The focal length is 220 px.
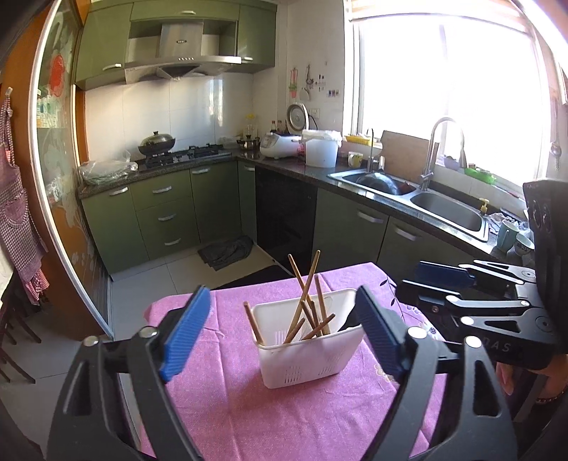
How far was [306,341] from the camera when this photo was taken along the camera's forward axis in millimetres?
208

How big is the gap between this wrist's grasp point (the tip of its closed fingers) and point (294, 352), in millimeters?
131

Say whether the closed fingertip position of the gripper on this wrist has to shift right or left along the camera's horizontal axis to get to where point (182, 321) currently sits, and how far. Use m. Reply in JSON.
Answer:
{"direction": "left", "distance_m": 0.046}

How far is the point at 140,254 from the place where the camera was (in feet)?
4.823

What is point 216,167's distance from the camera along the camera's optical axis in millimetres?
1587

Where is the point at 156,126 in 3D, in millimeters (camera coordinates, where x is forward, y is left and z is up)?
(1567, 1137, 954)

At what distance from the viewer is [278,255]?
1587 millimetres

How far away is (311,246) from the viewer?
4.069ft

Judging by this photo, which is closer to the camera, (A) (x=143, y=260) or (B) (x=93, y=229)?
(B) (x=93, y=229)

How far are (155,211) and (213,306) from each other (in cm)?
130.0

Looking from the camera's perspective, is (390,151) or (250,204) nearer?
(390,151)

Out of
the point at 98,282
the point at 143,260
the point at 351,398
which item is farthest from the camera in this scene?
the point at 143,260

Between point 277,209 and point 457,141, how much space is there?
123.3cm

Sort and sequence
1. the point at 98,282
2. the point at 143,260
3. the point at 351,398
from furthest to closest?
the point at 143,260
the point at 98,282
the point at 351,398

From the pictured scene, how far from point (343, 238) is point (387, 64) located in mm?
1277

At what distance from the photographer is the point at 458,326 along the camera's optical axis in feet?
0.297

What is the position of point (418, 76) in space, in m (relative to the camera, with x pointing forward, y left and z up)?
(0.914, -0.868, 0.993)

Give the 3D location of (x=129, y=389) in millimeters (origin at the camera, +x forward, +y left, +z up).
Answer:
(698, 796, -822)

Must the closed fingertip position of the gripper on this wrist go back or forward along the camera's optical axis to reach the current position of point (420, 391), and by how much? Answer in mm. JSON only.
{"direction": "back", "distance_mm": 84}

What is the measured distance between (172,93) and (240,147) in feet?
2.857

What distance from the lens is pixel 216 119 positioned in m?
1.897

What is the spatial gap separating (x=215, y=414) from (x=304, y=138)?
131.1 cm

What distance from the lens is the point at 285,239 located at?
1437 millimetres

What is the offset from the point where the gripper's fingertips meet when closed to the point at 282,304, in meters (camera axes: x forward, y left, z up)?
(0.127, -0.001, -0.053)

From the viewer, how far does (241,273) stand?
161.5 cm

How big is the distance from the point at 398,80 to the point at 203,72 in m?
1.625

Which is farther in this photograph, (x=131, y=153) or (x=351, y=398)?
(x=131, y=153)
